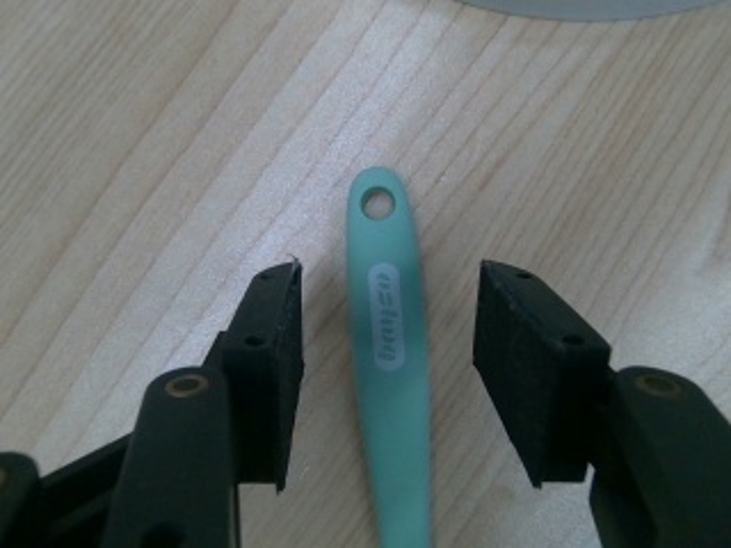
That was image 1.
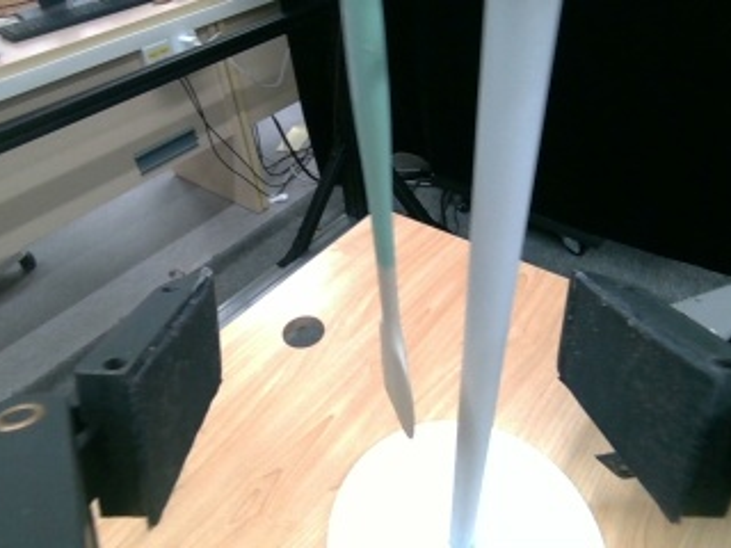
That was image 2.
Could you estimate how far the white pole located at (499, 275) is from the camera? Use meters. Depth: 0.186 meters.
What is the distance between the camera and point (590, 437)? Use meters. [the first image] Depth: 0.073 meters.
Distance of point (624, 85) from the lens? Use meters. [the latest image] Roughly 1.135 meters.
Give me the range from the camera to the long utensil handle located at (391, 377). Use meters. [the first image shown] Looks like 0.111 meters.
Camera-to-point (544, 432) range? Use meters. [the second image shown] Roughly 0.462 meters.
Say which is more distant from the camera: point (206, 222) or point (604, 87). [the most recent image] Point (206, 222) is farther.
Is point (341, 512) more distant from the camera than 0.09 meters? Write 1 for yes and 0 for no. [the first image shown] 1
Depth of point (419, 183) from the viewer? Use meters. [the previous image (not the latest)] 0.117 meters from the camera.
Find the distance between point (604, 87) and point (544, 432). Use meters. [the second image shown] That's roughly 0.985 meters.
